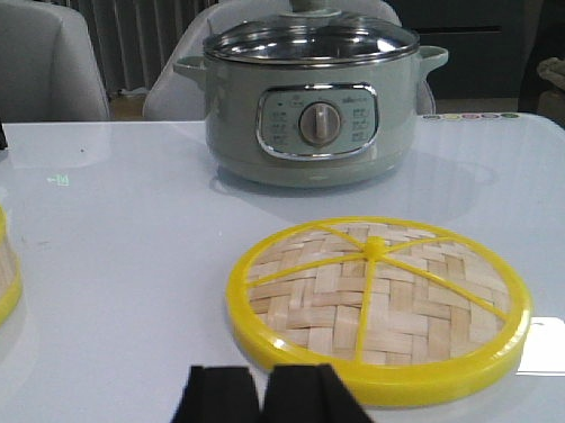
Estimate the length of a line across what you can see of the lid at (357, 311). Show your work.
Real size: about 20.5 cm
Endpoints: (229, 311), (529, 311)
Apparent size = 529 - 229 = 300 px
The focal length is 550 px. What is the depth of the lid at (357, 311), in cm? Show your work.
Distance from the camera = focal length * real size / apparent size = 550 * 20.5 / 300 = 37.6 cm
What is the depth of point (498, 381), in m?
0.353
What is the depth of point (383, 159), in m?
0.589
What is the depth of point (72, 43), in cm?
90.8
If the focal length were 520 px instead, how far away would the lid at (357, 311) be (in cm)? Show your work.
Distance from the camera = focal length * real size / apparent size = 520 * 20.5 / 300 = 35.5 cm
